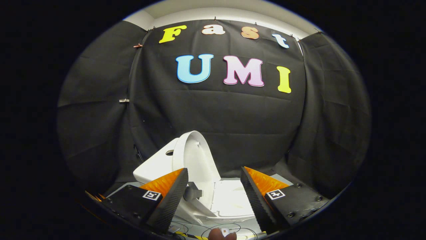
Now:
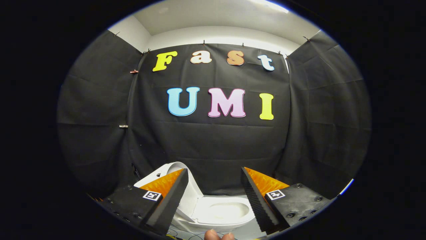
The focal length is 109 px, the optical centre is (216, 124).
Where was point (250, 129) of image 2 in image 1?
[268, 100]
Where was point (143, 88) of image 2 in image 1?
[148, 59]
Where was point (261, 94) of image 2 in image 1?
[278, 67]
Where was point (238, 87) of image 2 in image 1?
[255, 57]
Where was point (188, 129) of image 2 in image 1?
[201, 98]
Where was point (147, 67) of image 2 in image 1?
[153, 40]
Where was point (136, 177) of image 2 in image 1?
[139, 160]
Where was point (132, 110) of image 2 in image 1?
[134, 83]
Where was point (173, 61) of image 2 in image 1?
[182, 33]
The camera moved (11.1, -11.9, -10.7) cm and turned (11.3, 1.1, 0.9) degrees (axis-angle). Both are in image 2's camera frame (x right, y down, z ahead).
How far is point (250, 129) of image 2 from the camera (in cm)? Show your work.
In image 1: (268, 100)
Lens distortion: too large to triangulate
Estimated depth ≈ 98.5 cm
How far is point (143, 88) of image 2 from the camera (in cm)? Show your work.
In image 1: (148, 59)
Lens distortion: too large to triangulate
Estimated depth ≈ 97.9 cm
